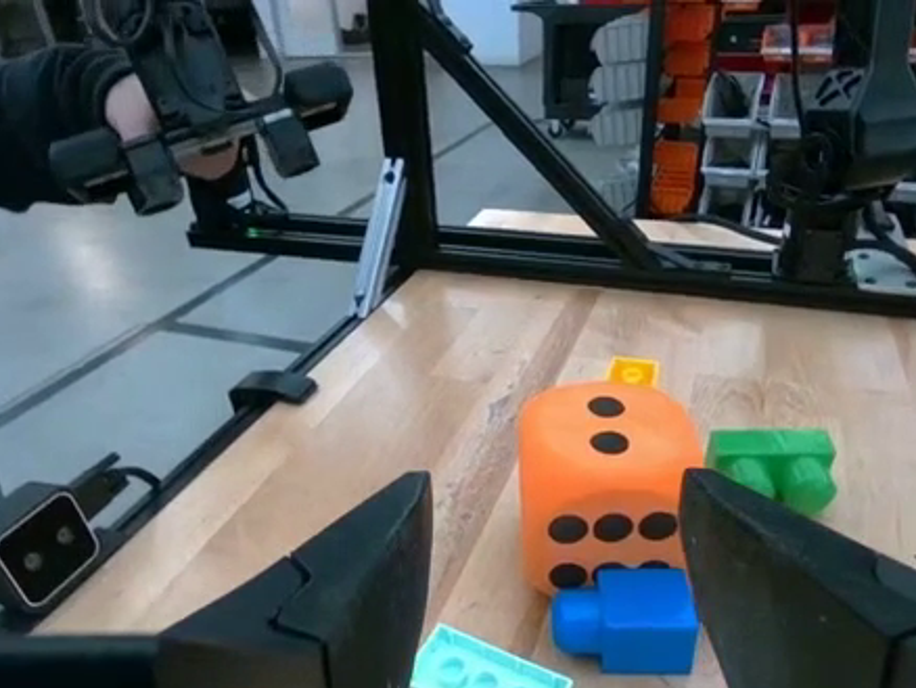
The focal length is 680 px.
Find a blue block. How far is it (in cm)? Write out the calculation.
Location: (626, 620)
Opposite edges: (625, 569), (625, 672)
Size in pixels = 672 - 569 = 103 px
Actual size ≈ 4.2 cm
Distance = focal length · actual size / size in pixels = 680 · 4.2 / 103 = 27.7 cm
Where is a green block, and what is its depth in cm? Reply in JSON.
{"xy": [774, 461], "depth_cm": 35.7}
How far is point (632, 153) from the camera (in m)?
2.612
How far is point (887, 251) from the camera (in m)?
0.558
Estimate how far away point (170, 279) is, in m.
2.779
